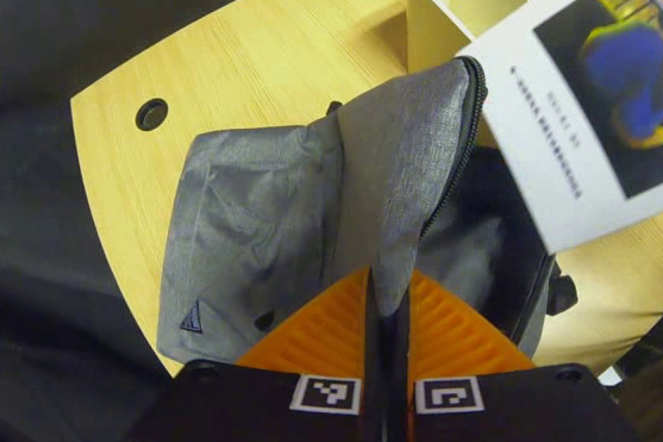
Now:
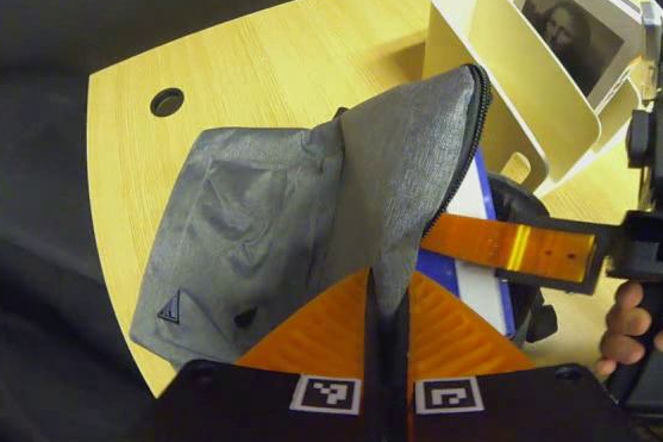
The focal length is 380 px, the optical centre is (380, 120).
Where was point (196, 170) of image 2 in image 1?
[196, 178]
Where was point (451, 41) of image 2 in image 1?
[432, 11]
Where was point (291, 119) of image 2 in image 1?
[279, 112]
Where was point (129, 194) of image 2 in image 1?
[131, 210]
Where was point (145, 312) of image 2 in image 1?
[168, 325]
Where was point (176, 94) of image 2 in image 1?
[160, 104]
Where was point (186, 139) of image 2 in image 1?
[179, 148]
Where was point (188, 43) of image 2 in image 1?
[163, 49]
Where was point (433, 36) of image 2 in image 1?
[413, 7]
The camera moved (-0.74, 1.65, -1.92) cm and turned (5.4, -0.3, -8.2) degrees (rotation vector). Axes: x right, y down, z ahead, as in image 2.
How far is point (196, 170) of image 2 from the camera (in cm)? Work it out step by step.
Same point in image 1: (196, 178)
Lens distortion: too large to triangulate
Estimated depth ≈ 39.5 cm
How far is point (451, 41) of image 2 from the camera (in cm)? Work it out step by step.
Same point in image 1: (432, 11)
Lens distortion: too large to triangulate
Estimated depth ≈ 37.8 cm
